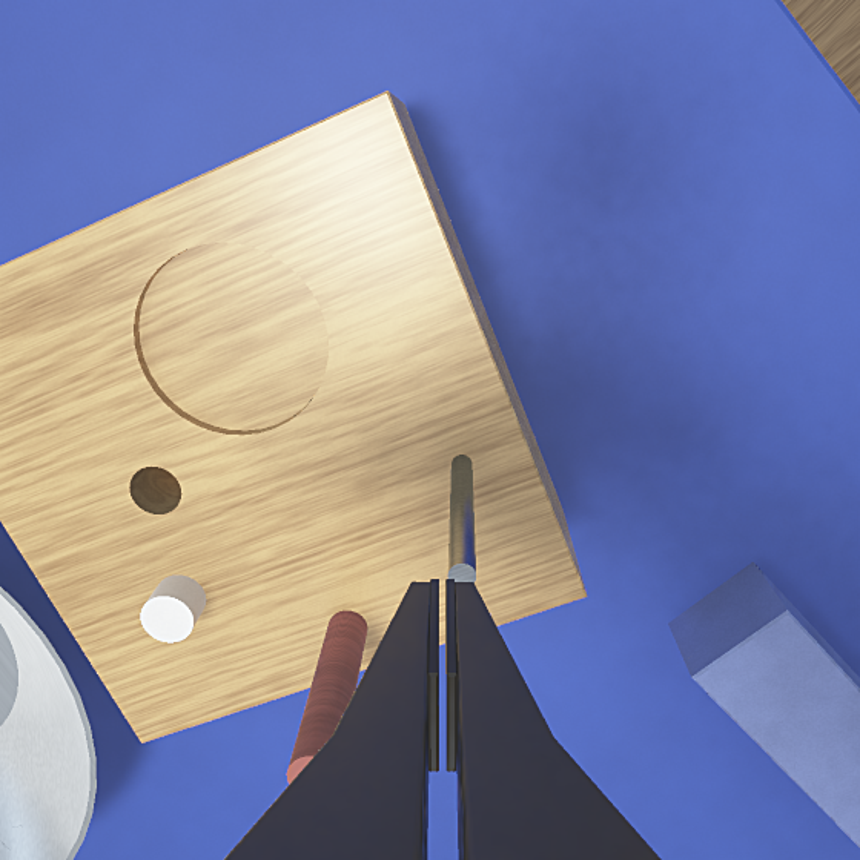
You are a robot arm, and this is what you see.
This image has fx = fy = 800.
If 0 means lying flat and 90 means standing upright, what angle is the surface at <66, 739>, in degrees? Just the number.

43

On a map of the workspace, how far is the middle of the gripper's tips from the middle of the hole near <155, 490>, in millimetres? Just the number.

80

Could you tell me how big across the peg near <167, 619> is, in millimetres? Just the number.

14

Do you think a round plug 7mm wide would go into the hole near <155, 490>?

Yes

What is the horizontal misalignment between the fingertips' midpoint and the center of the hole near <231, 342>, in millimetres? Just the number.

56

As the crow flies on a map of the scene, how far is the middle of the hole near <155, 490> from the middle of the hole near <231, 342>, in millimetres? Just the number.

46

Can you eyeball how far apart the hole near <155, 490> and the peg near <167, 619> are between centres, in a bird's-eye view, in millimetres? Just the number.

32

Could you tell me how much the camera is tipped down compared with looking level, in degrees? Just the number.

71

